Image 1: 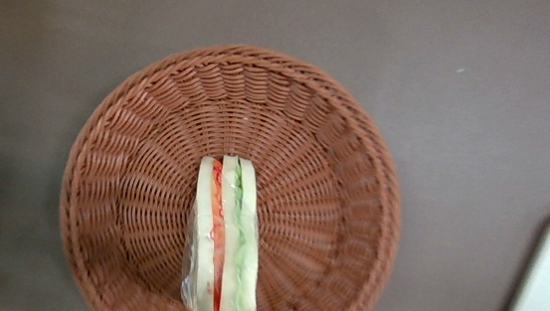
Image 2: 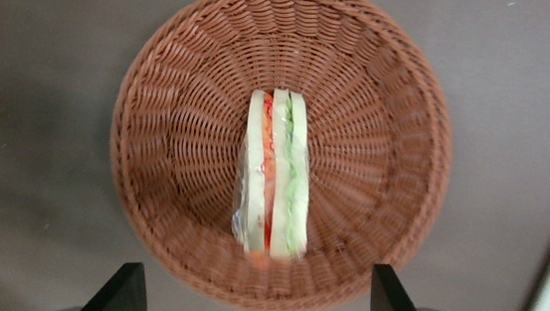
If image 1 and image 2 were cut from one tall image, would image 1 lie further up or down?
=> up
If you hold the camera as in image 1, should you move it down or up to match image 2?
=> down
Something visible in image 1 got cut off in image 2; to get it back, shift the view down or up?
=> up
